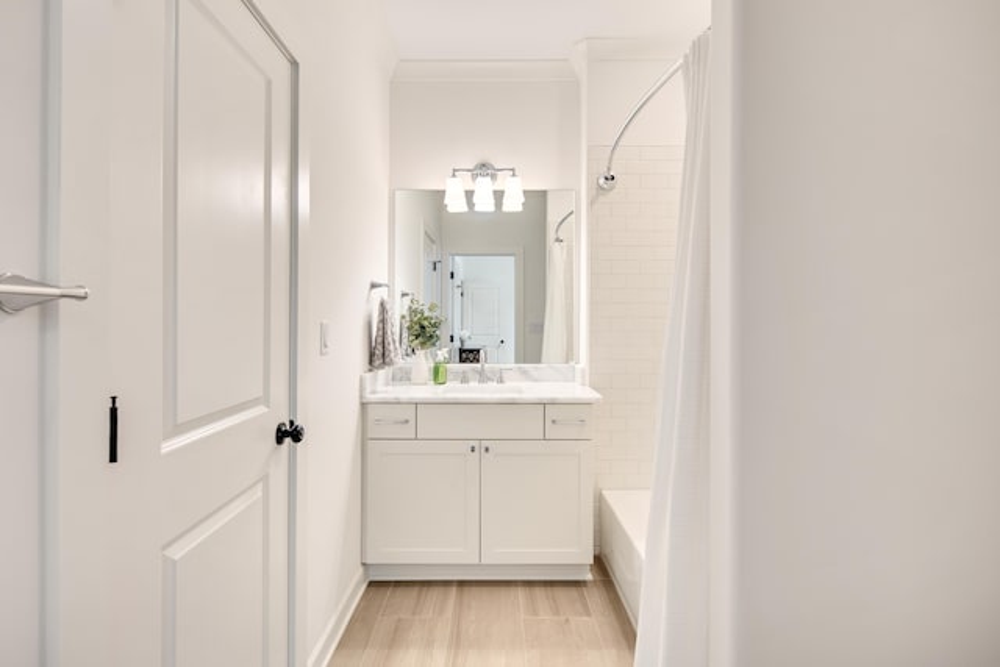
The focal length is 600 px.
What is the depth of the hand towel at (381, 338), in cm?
283.6
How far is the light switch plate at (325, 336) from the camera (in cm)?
203.9
